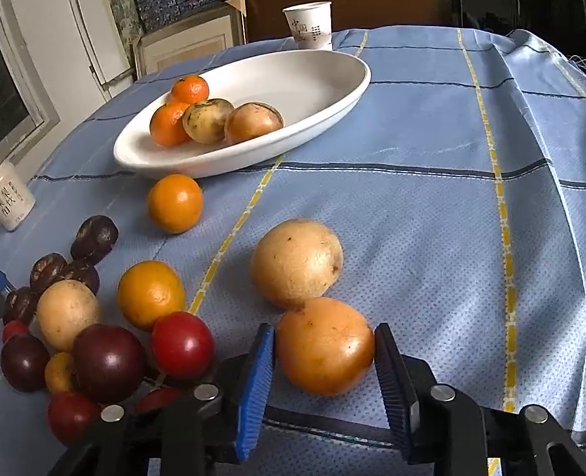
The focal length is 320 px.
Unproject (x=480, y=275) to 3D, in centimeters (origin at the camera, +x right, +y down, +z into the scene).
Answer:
(9.1, 1.7, 13.6)

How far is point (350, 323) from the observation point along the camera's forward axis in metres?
0.11

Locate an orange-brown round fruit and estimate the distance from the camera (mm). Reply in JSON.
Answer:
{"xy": [325, 344], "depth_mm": 106}

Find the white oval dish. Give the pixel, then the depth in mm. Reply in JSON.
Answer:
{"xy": [314, 73], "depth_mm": 329}

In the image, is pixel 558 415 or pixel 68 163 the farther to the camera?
pixel 68 163

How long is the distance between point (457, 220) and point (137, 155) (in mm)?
277

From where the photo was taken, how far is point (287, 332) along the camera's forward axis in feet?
0.38

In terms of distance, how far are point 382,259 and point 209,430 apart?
0.387 feet

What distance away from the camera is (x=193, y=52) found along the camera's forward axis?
124.4cm

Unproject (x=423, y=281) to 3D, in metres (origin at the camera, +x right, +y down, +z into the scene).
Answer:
(0.062, 0.021, 0.143)

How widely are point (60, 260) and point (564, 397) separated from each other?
329 millimetres

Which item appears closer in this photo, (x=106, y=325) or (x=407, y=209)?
(x=106, y=325)

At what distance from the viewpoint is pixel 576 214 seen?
0.14 m

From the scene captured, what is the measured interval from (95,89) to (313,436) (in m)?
1.70

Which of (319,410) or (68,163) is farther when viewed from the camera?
(68,163)

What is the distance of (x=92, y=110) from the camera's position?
1251mm

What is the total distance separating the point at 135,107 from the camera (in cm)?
49.0

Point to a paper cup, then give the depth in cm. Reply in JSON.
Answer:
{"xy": [308, 26], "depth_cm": 39.8}

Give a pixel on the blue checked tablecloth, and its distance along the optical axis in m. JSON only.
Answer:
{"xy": [533, 235], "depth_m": 0.135}

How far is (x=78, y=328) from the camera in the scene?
147mm

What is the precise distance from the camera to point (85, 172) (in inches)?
13.88
